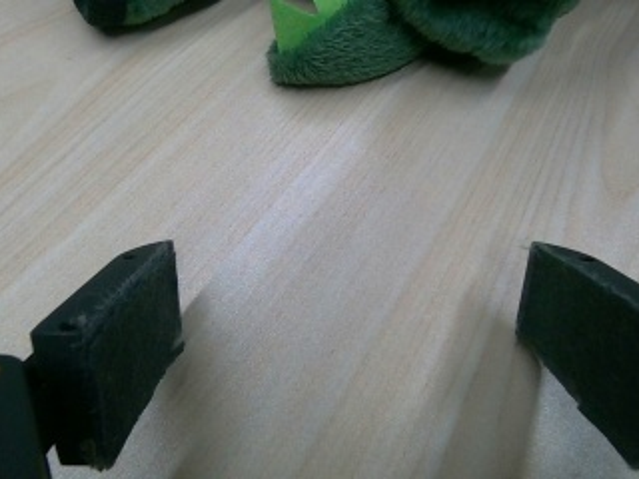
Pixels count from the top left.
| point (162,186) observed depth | 4.8 inches |
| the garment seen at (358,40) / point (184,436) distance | 4.5 inches |
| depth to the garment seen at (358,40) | 5.1 inches |
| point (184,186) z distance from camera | 4.8 inches |
